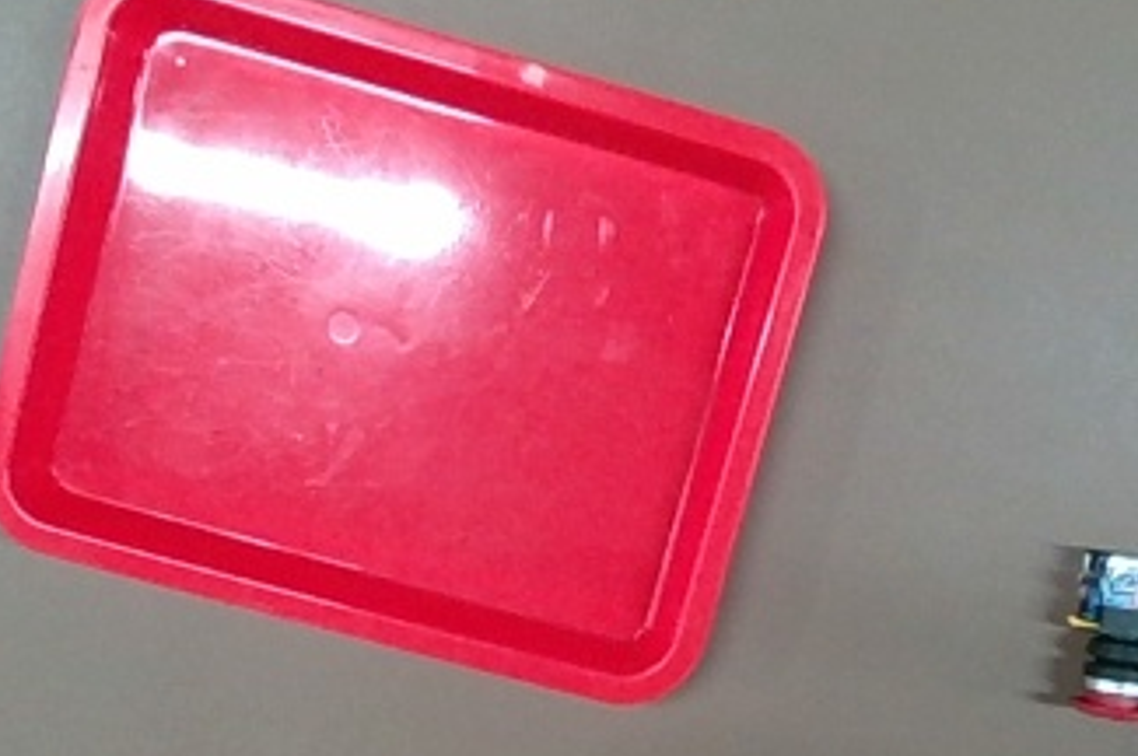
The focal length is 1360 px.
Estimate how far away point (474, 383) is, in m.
0.63
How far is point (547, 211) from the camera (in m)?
0.62
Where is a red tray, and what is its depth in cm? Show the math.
Location: (400, 334)
Edge pixels: (33, 234), (761, 441)
Size in pixels = √((761 - 33)² + (441 - 234)²) = 757 px
True size ≈ 33.1 cm
Depth = focal length × true size / size in pixels = 1360 × 33.1 / 757 = 59.5 cm
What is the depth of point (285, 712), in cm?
64.5
